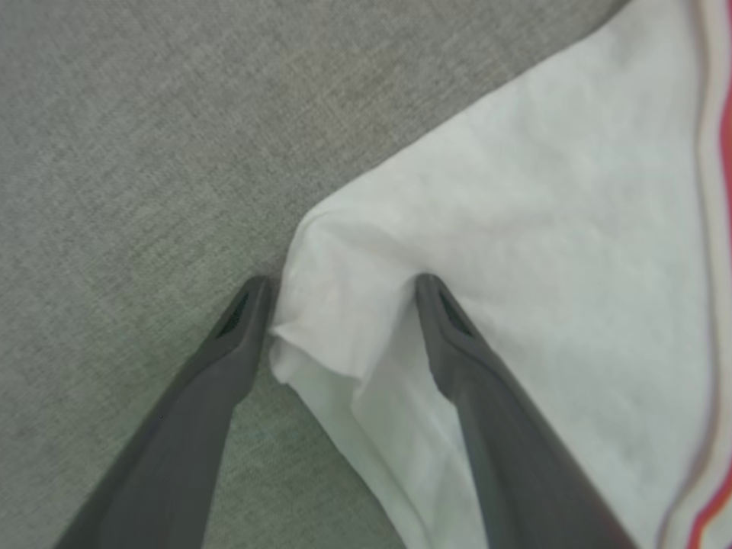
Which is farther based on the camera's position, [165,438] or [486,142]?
[486,142]

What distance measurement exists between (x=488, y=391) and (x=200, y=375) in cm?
5.5

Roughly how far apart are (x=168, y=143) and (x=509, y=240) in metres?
0.098

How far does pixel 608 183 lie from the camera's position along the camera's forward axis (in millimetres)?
104

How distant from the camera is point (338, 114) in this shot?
3.95 inches

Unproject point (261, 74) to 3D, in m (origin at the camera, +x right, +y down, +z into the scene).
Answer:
(-0.028, -0.054, 0.096)

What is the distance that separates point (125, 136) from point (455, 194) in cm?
9.4

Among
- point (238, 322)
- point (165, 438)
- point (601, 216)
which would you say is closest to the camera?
point (165, 438)

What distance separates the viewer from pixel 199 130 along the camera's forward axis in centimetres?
9.8

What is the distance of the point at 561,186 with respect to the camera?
104 mm

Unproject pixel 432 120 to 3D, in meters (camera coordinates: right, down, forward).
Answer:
(0.018, -0.042, 0.103)

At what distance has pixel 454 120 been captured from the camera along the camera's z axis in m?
0.102

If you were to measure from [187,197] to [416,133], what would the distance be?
67mm

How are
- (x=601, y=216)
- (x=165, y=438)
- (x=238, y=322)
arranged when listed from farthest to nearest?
(x=601, y=216) > (x=238, y=322) > (x=165, y=438)

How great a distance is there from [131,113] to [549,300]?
12.7 centimetres

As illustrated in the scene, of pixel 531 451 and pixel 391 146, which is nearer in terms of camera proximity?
pixel 531 451

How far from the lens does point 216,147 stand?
0.099 metres

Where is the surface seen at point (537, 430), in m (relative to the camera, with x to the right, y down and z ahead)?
(0.028, 0.026, 0.065)

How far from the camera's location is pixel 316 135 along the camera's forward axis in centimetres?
10.1

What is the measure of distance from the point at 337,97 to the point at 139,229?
68 mm

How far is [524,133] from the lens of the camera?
0.337 feet

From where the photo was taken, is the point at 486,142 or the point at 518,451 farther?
the point at 486,142

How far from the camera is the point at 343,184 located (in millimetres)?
104
